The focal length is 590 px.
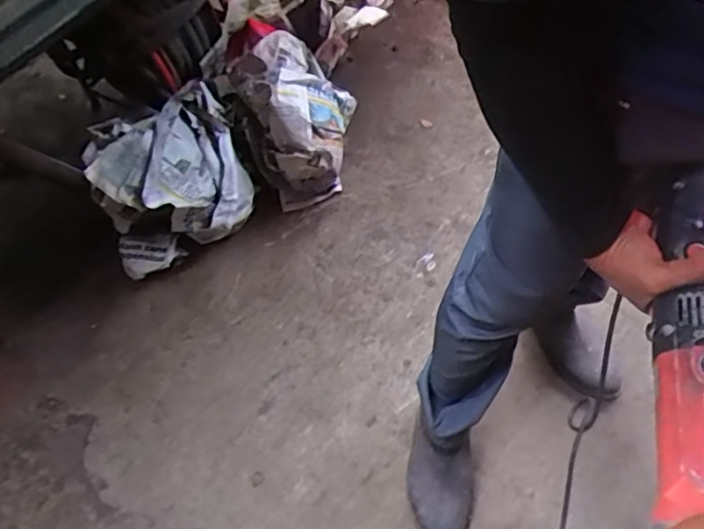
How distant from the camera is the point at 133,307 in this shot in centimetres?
113.2

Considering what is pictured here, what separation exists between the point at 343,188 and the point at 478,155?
315 mm

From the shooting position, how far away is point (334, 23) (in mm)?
1163

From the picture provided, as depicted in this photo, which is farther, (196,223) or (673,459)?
(196,223)

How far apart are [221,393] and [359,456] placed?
0.919 ft

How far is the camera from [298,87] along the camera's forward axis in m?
1.125

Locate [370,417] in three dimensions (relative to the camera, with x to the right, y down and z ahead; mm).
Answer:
(34, 272, 1049)

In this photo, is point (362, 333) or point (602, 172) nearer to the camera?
point (602, 172)

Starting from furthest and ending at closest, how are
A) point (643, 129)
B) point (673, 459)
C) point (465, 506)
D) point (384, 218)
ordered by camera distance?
point (384, 218)
point (465, 506)
point (643, 129)
point (673, 459)

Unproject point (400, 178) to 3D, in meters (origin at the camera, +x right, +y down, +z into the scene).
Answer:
(0.107, -0.188, 1.299)

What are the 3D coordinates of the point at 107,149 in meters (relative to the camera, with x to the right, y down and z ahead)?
(-0.441, -0.207, 1.065)

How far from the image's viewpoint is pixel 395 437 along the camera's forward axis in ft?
3.395

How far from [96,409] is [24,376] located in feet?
0.587

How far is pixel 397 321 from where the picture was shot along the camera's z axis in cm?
114.6

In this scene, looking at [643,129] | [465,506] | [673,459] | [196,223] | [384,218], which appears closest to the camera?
[673,459]

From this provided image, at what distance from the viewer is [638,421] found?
101.6 cm

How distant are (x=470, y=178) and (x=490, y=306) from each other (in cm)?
66.2

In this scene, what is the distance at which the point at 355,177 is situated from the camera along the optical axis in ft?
4.254

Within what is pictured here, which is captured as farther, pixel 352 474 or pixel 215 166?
pixel 215 166

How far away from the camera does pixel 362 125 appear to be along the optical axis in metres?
1.334

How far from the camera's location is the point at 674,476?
0.400 metres

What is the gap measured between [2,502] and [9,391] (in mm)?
200

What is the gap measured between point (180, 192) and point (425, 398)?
0.568 m
